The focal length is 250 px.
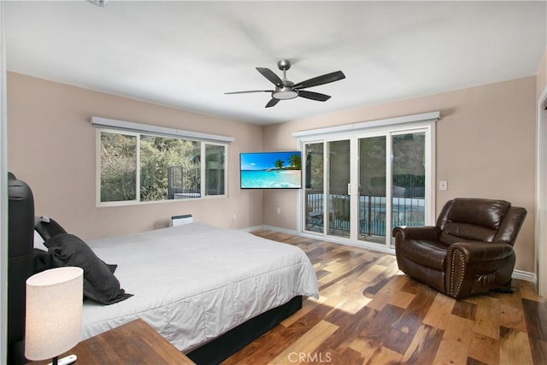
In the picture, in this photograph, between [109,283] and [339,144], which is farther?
[339,144]

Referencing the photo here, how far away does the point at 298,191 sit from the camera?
5.40 metres

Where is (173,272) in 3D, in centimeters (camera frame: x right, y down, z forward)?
(-73, 66, 185)

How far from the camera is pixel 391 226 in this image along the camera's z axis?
4.20 m

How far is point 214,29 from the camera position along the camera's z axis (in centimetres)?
210

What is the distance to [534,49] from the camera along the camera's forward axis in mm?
2424

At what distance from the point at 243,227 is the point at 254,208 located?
53 cm

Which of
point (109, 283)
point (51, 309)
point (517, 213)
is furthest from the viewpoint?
point (517, 213)

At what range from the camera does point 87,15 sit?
1.90 m

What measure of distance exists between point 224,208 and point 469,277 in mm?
4029

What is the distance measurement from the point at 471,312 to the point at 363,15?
2763mm

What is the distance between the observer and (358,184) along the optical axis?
14.9 ft

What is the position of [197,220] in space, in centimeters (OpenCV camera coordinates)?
(-144, 72, 476)

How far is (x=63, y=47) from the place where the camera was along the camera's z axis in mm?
2363

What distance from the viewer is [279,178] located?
5.10 m

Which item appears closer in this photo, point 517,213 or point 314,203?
point 517,213

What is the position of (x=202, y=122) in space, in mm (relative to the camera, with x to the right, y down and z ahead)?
(-1342, -1139, 4828)

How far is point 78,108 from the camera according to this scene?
134 inches

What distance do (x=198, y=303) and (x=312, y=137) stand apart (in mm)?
4054

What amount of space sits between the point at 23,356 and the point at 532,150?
4.71m

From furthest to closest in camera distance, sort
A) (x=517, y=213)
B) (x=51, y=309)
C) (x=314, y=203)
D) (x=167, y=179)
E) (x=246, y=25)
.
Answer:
(x=314, y=203), (x=167, y=179), (x=517, y=213), (x=246, y=25), (x=51, y=309)

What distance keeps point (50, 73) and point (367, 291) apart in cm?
440

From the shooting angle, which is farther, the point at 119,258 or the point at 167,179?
the point at 167,179
